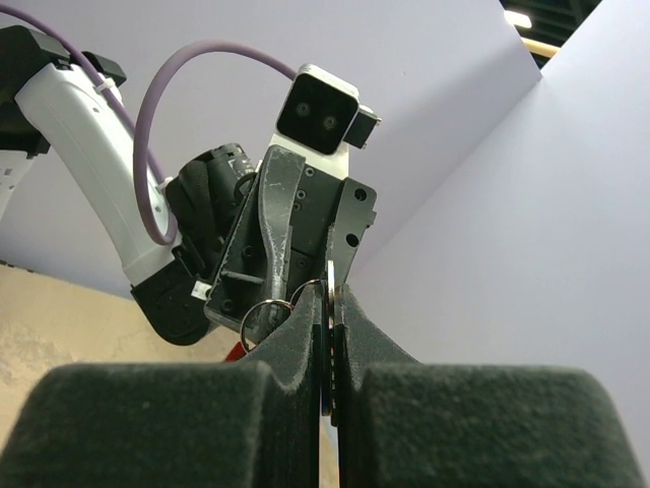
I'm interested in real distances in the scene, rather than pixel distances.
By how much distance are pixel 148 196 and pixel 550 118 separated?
0.884 metres

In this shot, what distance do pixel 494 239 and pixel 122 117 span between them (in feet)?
2.454

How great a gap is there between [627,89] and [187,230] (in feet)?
2.901

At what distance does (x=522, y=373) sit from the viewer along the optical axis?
0.110 feet

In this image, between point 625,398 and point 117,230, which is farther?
point 625,398

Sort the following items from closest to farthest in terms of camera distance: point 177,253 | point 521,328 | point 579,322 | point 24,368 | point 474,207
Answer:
point 177,253
point 24,368
point 579,322
point 521,328
point 474,207

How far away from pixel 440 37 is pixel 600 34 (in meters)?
0.382

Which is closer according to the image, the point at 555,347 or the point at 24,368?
the point at 24,368

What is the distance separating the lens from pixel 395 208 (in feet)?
3.332

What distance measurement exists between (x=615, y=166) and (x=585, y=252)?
17.5 cm

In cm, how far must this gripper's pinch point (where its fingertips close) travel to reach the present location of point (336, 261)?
5.3

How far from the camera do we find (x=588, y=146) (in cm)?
78.6

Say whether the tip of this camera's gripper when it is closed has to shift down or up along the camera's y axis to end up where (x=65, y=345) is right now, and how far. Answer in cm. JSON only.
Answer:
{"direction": "down", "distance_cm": 14.1}

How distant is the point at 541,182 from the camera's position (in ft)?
2.716

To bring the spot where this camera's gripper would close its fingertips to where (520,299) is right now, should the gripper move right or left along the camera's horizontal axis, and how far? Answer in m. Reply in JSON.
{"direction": "right", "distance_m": 0.369}

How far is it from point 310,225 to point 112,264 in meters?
0.721

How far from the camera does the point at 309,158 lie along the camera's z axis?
250 mm

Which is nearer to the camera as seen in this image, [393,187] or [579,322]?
[579,322]

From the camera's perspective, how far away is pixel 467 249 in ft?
2.927

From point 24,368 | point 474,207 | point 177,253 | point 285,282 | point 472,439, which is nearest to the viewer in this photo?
point 472,439

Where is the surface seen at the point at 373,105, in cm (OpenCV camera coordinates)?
(8.5, -29.4, 81.4)

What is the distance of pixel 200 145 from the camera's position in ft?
2.389

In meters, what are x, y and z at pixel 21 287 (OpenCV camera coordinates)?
(-0.530, 0.065, 0.674)

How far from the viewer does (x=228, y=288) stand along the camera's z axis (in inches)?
8.16

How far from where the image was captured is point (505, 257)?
2.702 feet

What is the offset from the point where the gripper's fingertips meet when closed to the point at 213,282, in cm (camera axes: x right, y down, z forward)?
(-6.2, 0.2, 6.3)

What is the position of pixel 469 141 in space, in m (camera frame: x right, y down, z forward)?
(0.338, -0.263, 0.973)
